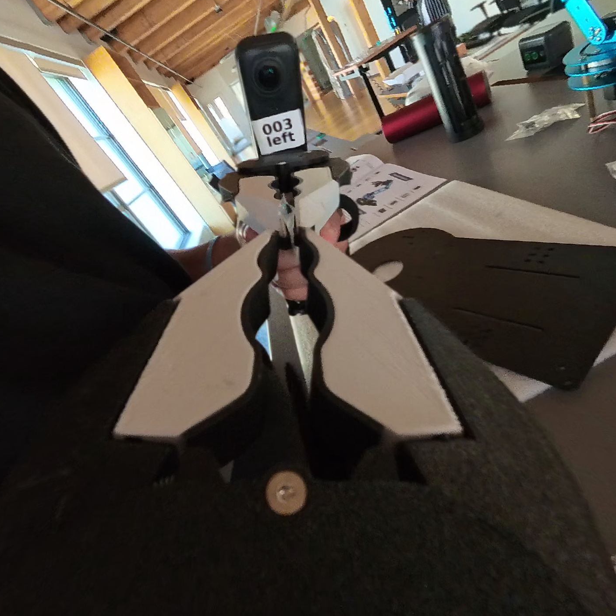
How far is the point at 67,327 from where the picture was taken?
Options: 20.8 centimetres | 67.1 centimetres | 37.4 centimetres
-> 20.8 centimetres
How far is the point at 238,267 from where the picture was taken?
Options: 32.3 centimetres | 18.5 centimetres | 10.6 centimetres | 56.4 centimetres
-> 10.6 centimetres
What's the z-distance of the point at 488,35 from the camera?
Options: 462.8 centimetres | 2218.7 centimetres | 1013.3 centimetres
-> 462.8 centimetres
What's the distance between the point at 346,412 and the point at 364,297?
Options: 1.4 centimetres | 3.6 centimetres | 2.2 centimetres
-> 3.6 centimetres
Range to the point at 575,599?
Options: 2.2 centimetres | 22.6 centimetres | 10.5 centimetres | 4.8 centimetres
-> 4.8 centimetres
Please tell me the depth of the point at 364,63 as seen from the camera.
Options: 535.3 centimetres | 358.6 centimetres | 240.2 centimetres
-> 358.6 centimetres
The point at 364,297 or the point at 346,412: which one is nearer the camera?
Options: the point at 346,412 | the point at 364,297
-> the point at 346,412
